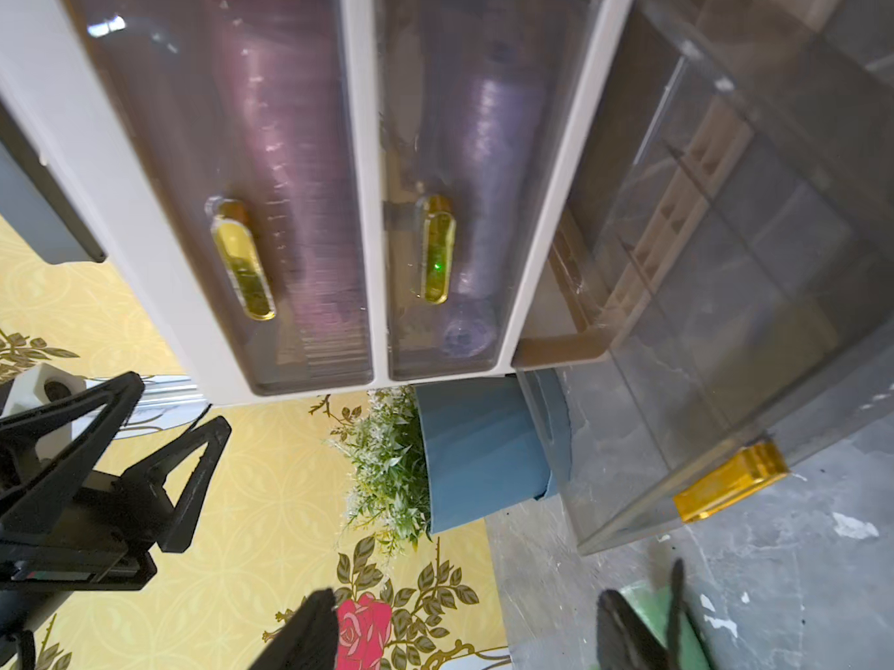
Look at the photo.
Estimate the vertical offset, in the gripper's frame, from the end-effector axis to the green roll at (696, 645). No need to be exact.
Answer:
Down: 146 mm
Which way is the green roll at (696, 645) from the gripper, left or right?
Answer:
Right
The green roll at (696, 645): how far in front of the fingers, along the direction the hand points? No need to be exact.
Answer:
88 mm
